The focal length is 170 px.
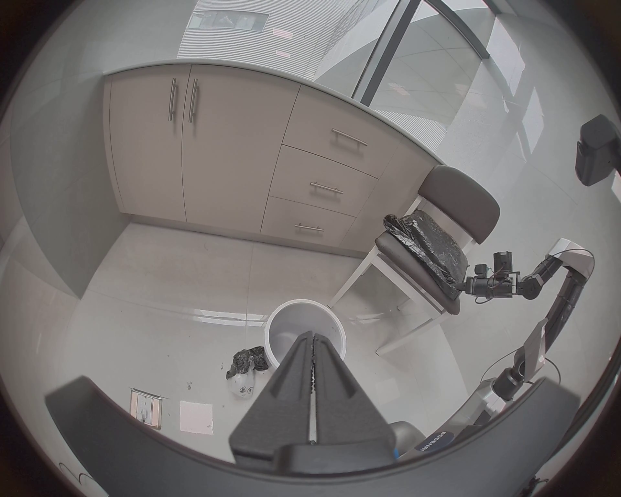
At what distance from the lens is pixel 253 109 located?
0.43m

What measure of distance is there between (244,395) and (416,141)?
1.15 meters

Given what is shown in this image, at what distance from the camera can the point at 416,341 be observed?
81.0 centimetres

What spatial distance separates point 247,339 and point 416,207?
942mm

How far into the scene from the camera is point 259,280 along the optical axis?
766 mm

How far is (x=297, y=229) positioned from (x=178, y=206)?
23.01 inches

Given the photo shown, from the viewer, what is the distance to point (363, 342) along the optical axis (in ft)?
2.35

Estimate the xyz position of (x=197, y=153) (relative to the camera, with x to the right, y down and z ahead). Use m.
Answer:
(-0.417, -0.352, 0.496)

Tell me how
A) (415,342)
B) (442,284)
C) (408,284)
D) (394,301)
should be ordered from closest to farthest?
1. (442,284)
2. (408,284)
3. (415,342)
4. (394,301)

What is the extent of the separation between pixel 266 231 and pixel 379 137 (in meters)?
0.66

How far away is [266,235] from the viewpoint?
85.0 cm

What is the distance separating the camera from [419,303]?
497mm

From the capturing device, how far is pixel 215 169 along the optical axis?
55.8cm

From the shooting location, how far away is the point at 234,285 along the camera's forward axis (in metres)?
0.70

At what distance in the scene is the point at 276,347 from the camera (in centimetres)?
57.9

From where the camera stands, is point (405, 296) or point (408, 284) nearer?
point (408, 284)

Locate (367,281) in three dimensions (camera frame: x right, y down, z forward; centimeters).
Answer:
(36.3, 20.5, 103.0)

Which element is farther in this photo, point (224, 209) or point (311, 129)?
point (224, 209)

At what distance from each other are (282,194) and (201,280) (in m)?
0.52

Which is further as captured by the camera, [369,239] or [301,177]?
[369,239]

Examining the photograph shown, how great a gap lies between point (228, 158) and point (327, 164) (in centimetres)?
38.3

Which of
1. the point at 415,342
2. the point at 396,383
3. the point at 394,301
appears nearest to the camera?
the point at 396,383

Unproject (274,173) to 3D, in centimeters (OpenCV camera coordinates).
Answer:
(-14.0, -29.6, 61.9)
